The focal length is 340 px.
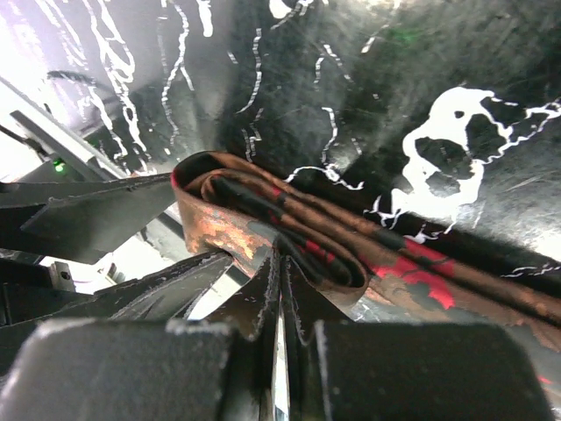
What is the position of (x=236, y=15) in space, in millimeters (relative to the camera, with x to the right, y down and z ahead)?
(-15, -62, 106)

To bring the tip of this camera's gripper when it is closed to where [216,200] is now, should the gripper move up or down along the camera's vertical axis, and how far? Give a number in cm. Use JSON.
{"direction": "up", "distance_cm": 2.6}

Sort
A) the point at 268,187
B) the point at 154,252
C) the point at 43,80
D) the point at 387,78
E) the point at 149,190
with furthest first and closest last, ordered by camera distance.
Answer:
the point at 154,252 → the point at 43,80 → the point at 149,190 → the point at 268,187 → the point at 387,78

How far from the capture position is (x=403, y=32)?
3.13 inches

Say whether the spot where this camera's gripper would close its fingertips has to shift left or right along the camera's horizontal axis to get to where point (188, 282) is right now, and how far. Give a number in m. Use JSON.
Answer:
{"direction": "left", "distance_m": 0.041}

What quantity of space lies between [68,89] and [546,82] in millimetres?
276

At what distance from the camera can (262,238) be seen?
14.3cm

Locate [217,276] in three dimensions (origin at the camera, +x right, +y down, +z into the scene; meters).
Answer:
(-0.032, 0.030, 0.165)

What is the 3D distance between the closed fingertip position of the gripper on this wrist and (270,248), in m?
0.009

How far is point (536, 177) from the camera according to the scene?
0.273ft

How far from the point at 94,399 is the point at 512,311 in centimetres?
11.1

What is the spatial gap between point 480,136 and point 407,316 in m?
0.086

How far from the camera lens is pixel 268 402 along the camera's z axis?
67mm

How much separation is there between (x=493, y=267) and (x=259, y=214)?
90mm

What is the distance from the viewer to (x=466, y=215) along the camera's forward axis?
10.3cm

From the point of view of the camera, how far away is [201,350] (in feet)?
0.106

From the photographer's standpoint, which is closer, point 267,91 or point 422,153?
point 422,153

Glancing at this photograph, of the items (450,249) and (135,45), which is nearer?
(450,249)

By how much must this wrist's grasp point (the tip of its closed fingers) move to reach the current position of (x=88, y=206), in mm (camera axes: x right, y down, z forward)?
(-90, -23, 10)

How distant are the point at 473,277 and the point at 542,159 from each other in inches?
1.72

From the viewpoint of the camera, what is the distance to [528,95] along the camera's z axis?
0.073 metres

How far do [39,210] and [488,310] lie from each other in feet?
0.583

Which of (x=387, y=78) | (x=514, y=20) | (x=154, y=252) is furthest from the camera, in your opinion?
(x=154, y=252)

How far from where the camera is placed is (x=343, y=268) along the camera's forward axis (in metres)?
0.132

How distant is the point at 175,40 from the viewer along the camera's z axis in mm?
133

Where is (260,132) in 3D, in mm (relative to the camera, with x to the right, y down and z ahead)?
(-9, -33, 138)
